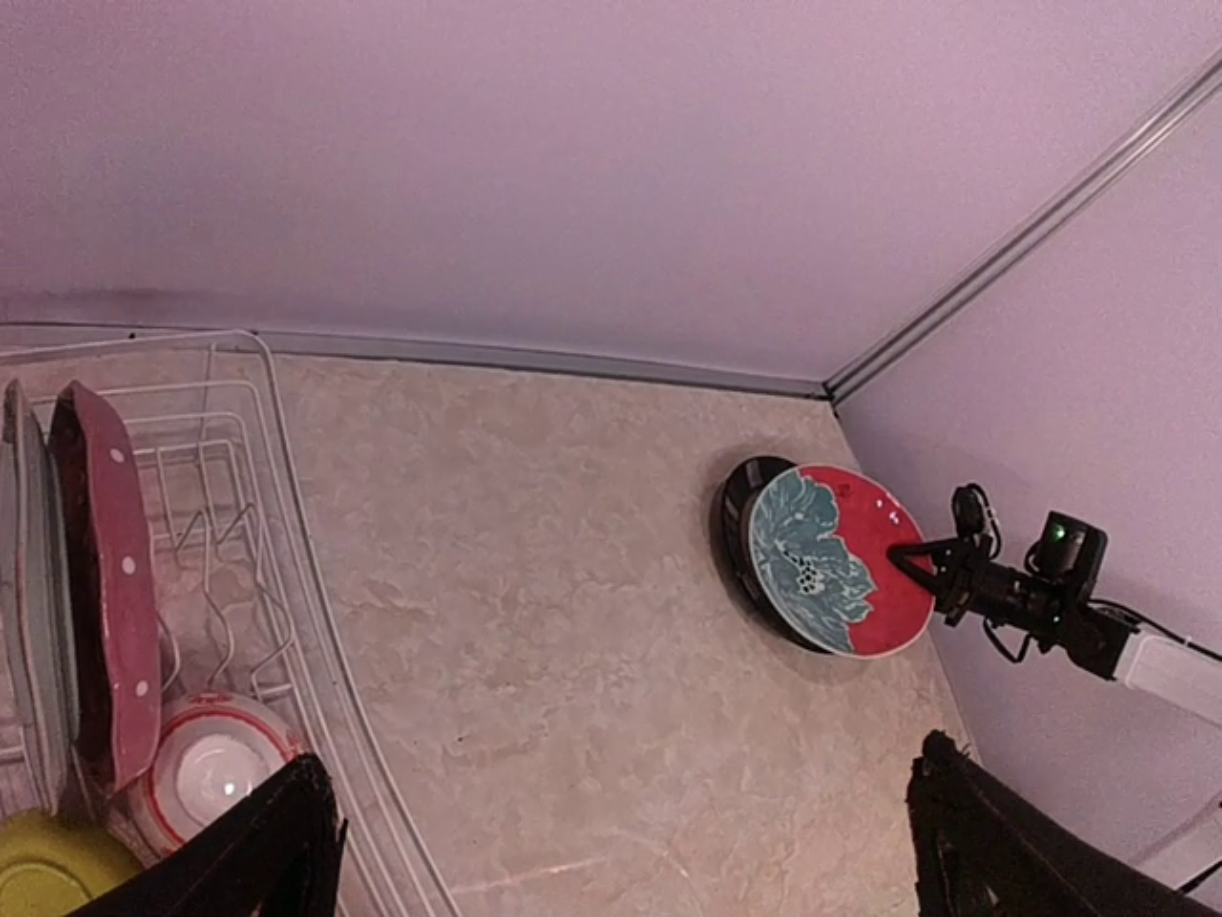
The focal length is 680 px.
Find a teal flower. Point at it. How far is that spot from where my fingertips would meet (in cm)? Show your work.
Where the fingertips would meet: at (620, 793), depth ≈ 9.4 cm
Teal flower: at (816, 583), depth ≈ 64.2 cm
Ahead = object depth − fingertip depth = 64.2 − 9.4 = 54.8 cm
Right of the fingertips ≈ 20.0 cm
Down from the fingertips ≈ 7.2 cm
Distance = √(ahead² + right² + down²) = √(54.8² + 20.0² + 7.2²) = 58.8 cm
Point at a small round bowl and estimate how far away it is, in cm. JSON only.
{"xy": [226, 744], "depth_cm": 26.6}
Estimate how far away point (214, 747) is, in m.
0.262
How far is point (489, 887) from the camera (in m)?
0.370
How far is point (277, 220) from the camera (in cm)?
41.3
